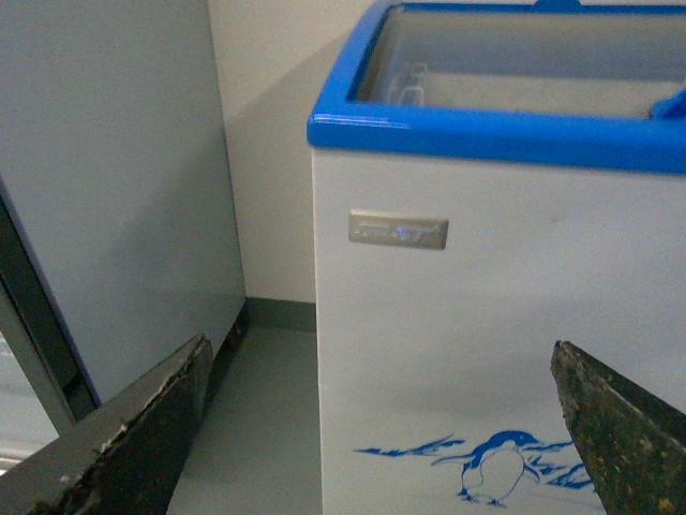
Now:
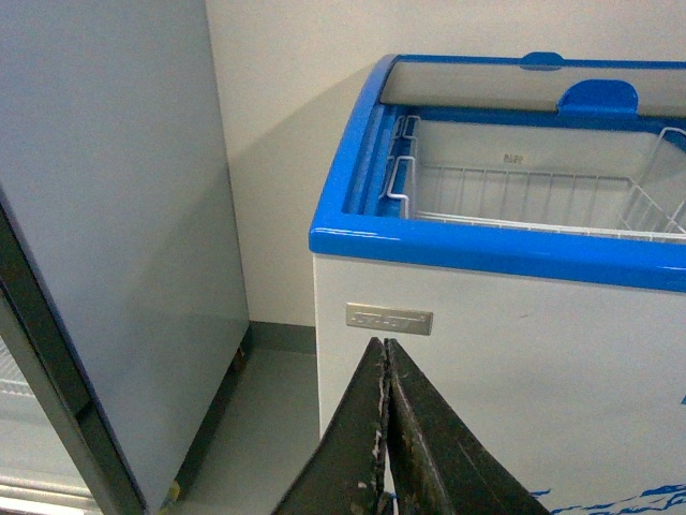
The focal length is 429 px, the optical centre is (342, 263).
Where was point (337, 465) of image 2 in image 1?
on the gripper
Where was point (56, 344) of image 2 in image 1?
[41, 314]
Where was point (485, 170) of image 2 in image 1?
hidden
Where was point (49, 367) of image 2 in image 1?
[35, 337]
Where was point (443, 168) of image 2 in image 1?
hidden
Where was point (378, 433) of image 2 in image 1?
on the gripper
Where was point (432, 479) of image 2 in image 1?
on the gripper
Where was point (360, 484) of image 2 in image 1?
on the gripper
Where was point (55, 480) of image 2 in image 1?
hidden
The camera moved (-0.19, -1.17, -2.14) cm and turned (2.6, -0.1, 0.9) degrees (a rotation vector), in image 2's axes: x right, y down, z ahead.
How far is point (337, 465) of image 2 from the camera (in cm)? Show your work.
Same point in image 1: it moves with the camera, so can't triangulate
Depth by eye ≈ 6.3 cm
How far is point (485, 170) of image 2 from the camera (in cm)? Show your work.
Same point in image 1: hidden, so can't triangulate
Depth by eye ≈ 79.7 cm
